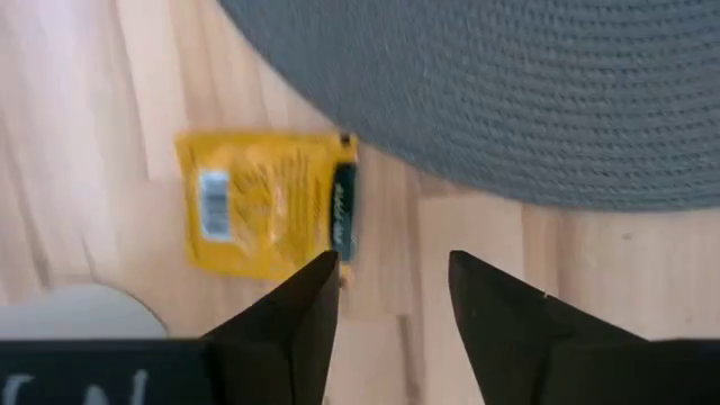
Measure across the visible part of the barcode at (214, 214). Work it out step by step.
Actual span ≈ 2.9 cm
Endpoints: (213, 172), (216, 240)
Apparent span = √((216 - 213)² + (240 - 172)²) = 68 px
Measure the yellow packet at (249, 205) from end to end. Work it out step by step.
Actual span ≈ 7.1 cm
Endpoints: (187, 205), (353, 205)
Apparent span = 353 - 187 = 166 px
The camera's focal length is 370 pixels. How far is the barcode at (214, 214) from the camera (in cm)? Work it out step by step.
Distance = focal length × actual span / apparent span = 370 × 2.9 / 68 = 15.8 cm
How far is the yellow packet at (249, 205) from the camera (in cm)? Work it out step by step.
Distance = focal length × actual span / apparent span = 370 × 7.1 / 166 = 15.8 cm
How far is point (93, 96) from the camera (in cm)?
16.1
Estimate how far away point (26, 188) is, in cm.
17.2
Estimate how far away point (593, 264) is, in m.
0.15
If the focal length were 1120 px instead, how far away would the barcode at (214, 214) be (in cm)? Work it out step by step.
Distance = focal length × actual span / apparent span = 1120 × 2.9 / 68 = 47.8 cm
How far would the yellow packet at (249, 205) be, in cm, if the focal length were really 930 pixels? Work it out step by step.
Distance = focal length × actual span / apparent span = 930 × 7.1 / 166 = 39.8 cm
